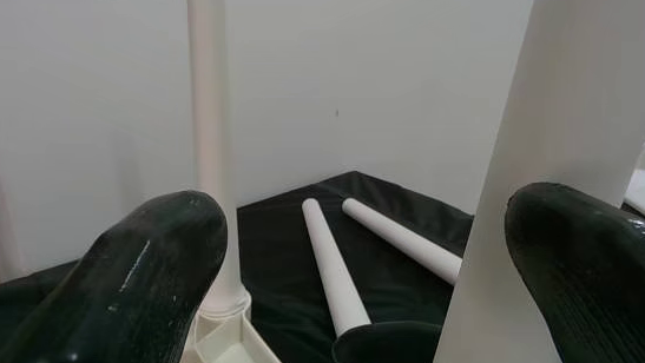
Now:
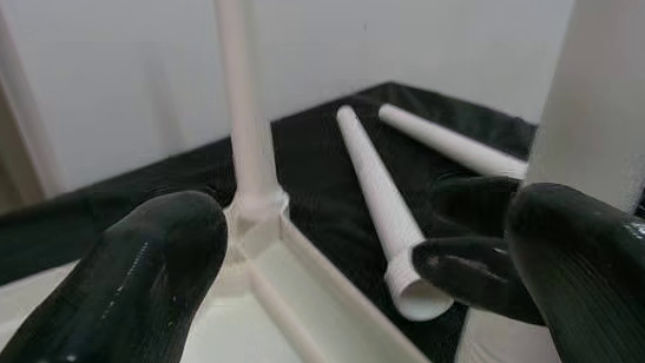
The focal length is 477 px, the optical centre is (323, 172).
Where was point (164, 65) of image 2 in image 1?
[136, 153]
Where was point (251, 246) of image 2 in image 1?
[211, 350]
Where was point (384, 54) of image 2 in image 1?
[350, 149]
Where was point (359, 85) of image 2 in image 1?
[324, 173]
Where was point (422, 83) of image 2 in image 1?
[385, 175]
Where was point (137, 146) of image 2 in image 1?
[101, 231]
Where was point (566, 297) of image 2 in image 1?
on the gripper
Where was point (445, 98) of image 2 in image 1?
[406, 193]
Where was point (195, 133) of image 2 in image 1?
hidden
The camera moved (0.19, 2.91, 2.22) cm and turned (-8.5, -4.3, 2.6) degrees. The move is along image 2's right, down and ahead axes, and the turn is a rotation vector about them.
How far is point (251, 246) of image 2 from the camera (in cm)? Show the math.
Match in image 1: (211, 350)
Lens distortion: small
With the camera's turn undone = (211, 350) rotated by (8.5, 4.3, -2.6) degrees = (258, 275)
Disparity in y = 275 - 246 = 29 px
Pixels from centre = 275 - 172 = 103 px
Depth = (focal length * move down - pixels from centre * move ahead) / disparity = (477 * 2.91 - 103 * 2.22) / 29 = (1388.07 - 228.66) / 29 = 1159.41 / 29 = 40.0 cm
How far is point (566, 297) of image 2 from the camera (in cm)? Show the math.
Match in image 1: it moves with the camera, so can't triangulate
Depth by eye: about 8.0 cm
